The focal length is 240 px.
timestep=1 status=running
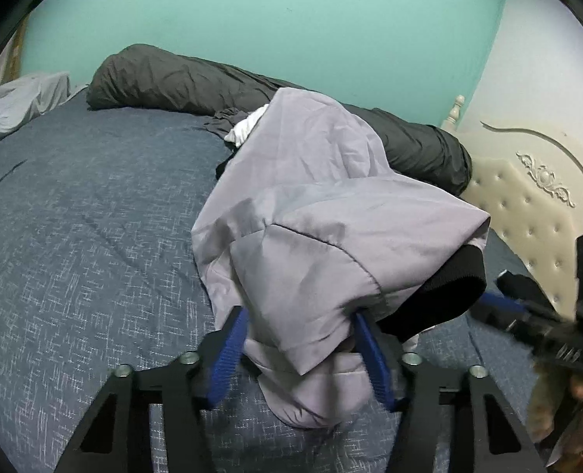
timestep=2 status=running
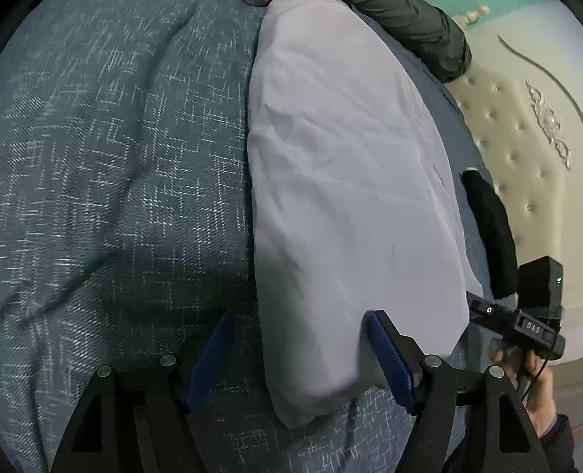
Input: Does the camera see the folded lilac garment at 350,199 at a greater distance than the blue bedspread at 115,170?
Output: yep
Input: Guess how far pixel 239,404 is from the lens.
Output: 3.5 inches
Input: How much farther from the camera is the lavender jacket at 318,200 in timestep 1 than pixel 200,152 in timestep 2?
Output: 0.8 inches
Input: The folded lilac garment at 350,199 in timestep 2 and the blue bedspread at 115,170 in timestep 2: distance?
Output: 4.6 inches
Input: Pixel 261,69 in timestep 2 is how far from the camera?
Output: 5.1 inches
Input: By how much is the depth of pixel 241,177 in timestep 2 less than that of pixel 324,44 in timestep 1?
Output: 28.2 inches
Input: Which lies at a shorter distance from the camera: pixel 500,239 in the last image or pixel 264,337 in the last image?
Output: pixel 264,337 in the last image
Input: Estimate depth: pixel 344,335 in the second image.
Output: 4.0 inches
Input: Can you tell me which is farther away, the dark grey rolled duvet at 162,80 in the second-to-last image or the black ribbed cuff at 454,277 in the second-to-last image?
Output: the dark grey rolled duvet
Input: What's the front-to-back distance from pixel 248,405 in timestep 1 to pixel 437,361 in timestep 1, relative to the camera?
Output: 3.7 inches
